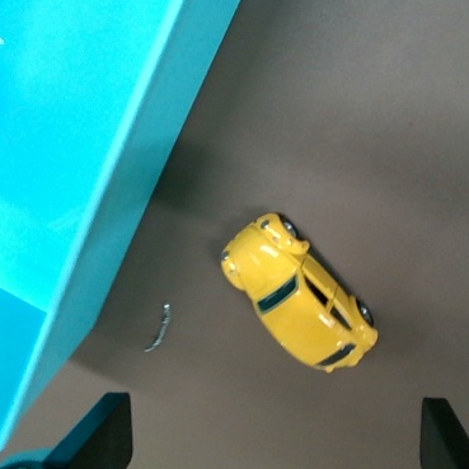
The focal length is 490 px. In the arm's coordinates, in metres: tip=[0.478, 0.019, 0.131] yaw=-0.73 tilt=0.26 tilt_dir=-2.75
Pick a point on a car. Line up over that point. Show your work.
Car: pixel (300, 308)
Spot straight below the gripper: (313, 281)
Error right in the image ≈ -0.006 m
Error up in the image ≈ -0.012 m
Image right, in the arm's axes = (cos(yaw), sin(yaw)) = (cos(-0.73), sin(-0.73)) = (0.745, -0.667)
Image up, in the arm's axes = (-sin(yaw), cos(yaw)) = (0.667, 0.745)
Move = error right × image right + error up × image up = -0.006 × (0.745, -0.667) + (-0.012) × (0.667, 0.745) = (-0.012, -0.005) m
Goal = tip + move = (0.478, 0.019) + (-0.012, -0.005) = (0.466, 0.014) m
Distance to move = √((-0.012)² + (-0.005)²) = 0.013 m
Lined up before moving (within 0.02 m)? 0.013 < 0.02, so yes
